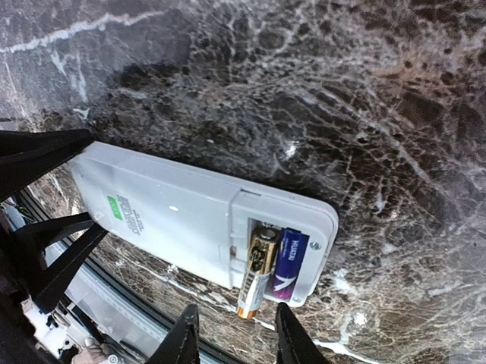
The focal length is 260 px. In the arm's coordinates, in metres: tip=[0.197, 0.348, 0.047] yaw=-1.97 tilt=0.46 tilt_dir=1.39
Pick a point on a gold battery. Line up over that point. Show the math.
Gold battery: pixel (263, 243)
Spot straight below the gripper: (248, 294)
Offset right in the picture ~ 0.002 m
Offset up in the picture ~ 0.028 m
Picture right, in the arm's axes = (cos(yaw), sin(yaw)) = (cos(-1.97), sin(-1.97)) = (-0.389, -0.921)
Picture up, in the arm's axes = (-sin(yaw), cos(yaw)) = (0.921, -0.389)
Move = offset right * picture right + offset up * picture up = 0.002 * (-0.389, -0.921) + 0.028 * (0.921, -0.389) = (0.025, -0.013) m
Goal = tip + move = (0.197, 0.348) + (0.025, -0.013) = (0.222, 0.335) m
Distance to move = sqrt(0.025**2 + (-0.013)**2) = 0.028 m
Already lined up (within 0.02 m)? 0.028 >= 0.02, so no
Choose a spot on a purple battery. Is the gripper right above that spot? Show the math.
Purple battery: pixel (291, 253)
Spot straight below the gripper: (248, 294)
Offset right in the picture ~ 0.013 m
Offset up in the picture ~ 0.026 m
Picture right, in the arm's axes = (cos(yaw), sin(yaw)) = (cos(-1.97), sin(-1.97)) = (-0.389, -0.921)
Picture up, in the arm's axes = (-sin(yaw), cos(yaw)) = (0.921, -0.389)
Move = offset right * picture right + offset up * picture up = 0.013 * (-0.389, -0.921) + 0.026 * (0.921, -0.389) = (0.019, -0.022) m
Goal = tip + move = (0.197, 0.348) + (0.019, -0.022) = (0.216, 0.326) m
Distance to move = sqrt(0.019**2 + (-0.022)**2) = 0.029 m
Lined up (within 0.02 m)? 0.029 >= 0.02, so no
